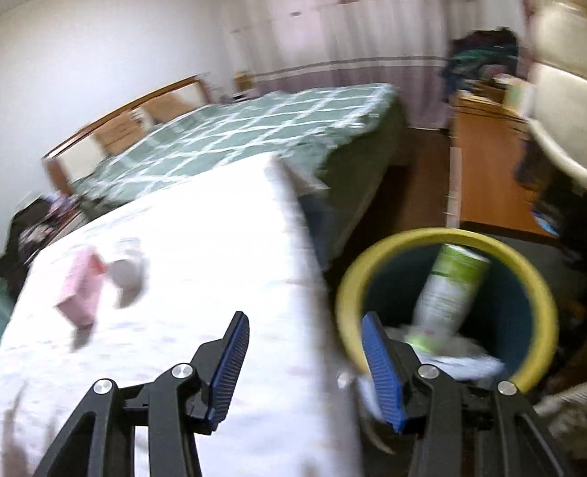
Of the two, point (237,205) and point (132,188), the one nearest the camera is point (237,205).
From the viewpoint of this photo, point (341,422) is fifteen centimetres away.
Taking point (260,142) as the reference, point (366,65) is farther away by one hundred eighteen centimetres.
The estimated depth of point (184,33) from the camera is two hundred thirty-six centimetres.
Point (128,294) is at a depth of twenty-nine centimetres.
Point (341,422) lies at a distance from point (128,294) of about twenty-eight centimetres.
